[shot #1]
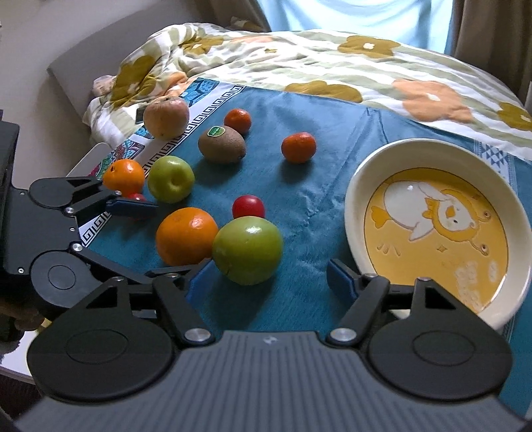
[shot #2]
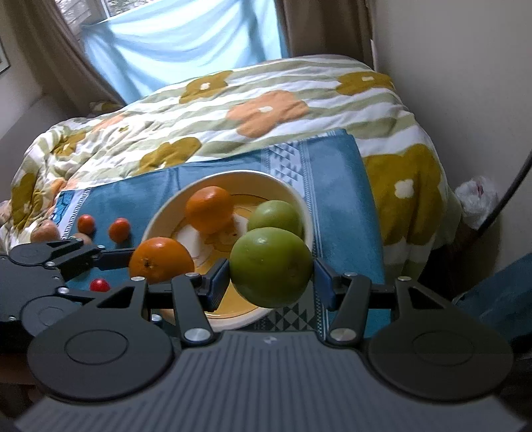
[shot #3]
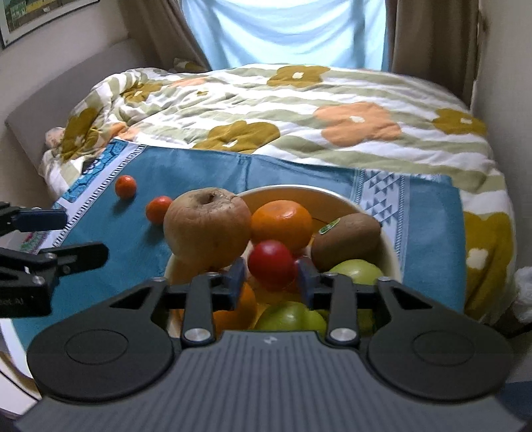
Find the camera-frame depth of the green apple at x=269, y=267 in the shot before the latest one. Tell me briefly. About 12.2cm from the camera.
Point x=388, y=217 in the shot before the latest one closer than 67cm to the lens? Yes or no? Yes.
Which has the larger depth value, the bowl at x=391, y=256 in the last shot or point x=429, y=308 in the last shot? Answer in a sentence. The bowl at x=391, y=256 in the last shot is the more distant one.
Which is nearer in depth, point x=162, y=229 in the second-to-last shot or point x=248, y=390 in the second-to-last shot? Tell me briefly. It's point x=248, y=390 in the second-to-last shot.
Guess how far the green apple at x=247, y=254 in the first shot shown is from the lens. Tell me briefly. About 17.5cm.
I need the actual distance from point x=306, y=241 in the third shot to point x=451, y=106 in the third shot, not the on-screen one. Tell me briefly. 97.9cm or so.
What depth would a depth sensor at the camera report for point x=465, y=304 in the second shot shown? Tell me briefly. That's 34.9cm.
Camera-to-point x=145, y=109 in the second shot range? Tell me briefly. It's about 111.1cm away.
